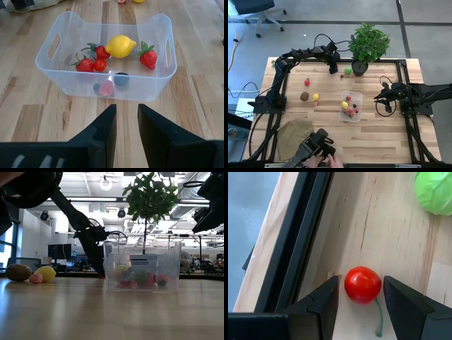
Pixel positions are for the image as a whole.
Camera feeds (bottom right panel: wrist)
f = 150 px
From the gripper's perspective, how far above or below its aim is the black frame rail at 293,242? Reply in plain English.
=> Looks like 3.0 cm up.
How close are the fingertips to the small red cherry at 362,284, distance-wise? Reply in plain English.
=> Looks like 1.4 cm.
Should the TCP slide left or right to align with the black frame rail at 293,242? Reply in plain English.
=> Confirmed: left.
